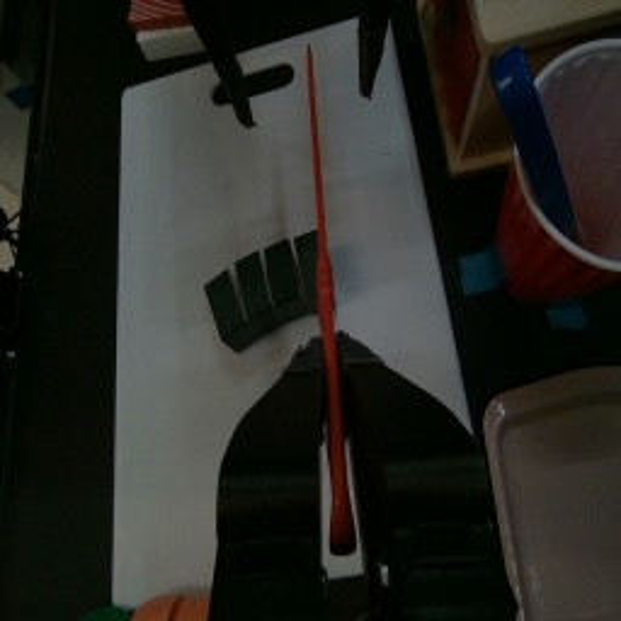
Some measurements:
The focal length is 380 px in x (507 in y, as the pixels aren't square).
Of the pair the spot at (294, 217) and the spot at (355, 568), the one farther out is the spot at (294, 217).
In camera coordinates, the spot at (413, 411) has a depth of 89 millimetres.
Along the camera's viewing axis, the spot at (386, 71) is 363 millimetres out.
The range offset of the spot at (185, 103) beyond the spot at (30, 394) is 58 millimetres.
